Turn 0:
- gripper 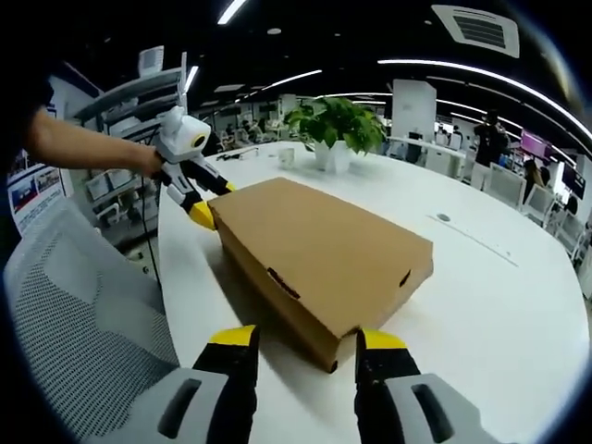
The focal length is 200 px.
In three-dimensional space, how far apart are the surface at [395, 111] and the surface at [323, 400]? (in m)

6.000

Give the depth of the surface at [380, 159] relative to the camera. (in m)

0.980

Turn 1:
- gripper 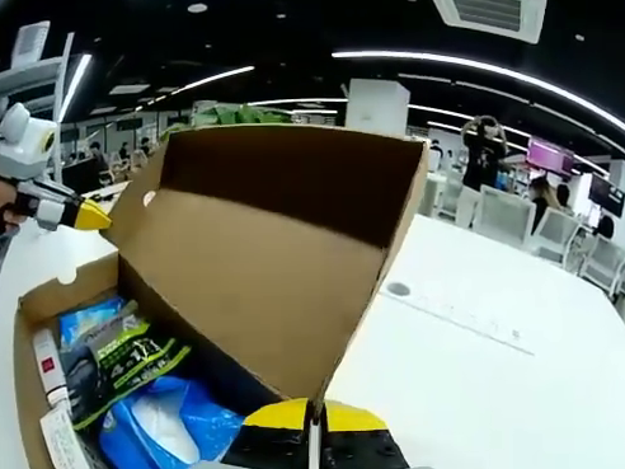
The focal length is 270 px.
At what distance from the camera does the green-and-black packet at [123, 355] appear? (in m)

0.168

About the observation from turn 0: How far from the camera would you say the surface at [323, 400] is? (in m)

0.135

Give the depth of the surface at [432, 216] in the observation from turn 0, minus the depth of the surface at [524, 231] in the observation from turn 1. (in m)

-1.073

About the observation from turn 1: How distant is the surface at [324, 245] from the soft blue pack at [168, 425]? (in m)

0.152

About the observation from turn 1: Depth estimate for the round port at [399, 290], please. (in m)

0.410

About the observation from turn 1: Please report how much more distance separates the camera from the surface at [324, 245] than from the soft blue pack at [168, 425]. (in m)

0.071

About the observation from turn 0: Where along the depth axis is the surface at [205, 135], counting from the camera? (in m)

0.245

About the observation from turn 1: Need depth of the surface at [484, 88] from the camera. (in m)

3.752

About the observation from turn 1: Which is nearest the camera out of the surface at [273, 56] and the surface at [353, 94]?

surface at [273, 56]

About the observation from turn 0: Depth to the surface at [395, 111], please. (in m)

4.182

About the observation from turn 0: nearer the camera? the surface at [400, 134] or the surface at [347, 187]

surface at [347, 187]

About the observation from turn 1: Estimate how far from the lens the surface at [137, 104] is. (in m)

4.722

